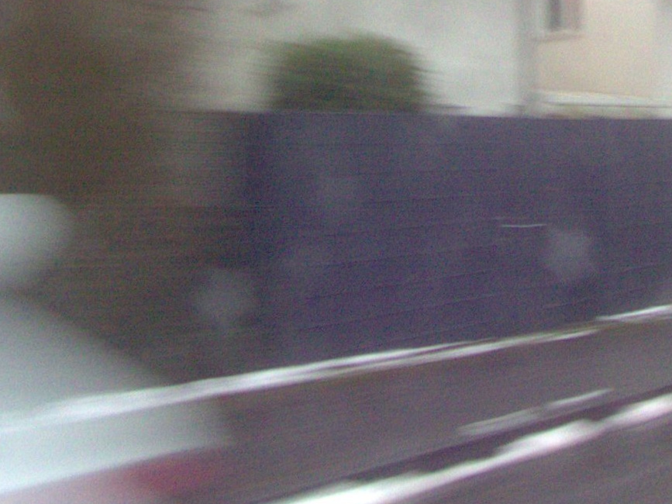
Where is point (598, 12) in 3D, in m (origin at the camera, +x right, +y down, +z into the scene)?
(5.04, -4.42, 13.96)

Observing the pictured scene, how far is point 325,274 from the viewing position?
5.36 m

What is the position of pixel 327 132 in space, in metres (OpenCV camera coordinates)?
(-0.05, -0.78, 5.26)

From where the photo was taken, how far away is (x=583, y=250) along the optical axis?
677 centimetres

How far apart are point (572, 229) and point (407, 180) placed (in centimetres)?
191

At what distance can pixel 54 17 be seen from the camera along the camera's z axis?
4858 mm

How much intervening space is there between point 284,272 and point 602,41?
36.3ft

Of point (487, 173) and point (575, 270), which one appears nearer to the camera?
point (487, 173)

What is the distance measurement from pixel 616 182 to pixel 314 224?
10.3 ft

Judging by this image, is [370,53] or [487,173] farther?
[370,53]

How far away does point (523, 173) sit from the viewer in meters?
6.27

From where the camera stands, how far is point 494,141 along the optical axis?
19.8 feet

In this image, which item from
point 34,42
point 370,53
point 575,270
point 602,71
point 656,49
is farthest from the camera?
point 602,71

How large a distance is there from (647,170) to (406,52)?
11.0ft

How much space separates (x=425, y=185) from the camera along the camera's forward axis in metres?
5.71

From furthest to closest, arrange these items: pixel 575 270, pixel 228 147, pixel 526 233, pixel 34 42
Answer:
pixel 575 270, pixel 526 233, pixel 228 147, pixel 34 42

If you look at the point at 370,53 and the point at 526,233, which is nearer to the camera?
the point at 526,233

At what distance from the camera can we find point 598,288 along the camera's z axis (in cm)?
685

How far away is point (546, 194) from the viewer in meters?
6.41

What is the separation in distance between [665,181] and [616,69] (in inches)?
281

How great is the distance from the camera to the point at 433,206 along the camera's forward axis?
19.0 ft

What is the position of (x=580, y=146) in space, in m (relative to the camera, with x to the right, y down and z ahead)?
(2.18, -0.89, 6.60)

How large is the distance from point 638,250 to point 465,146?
7.86 feet
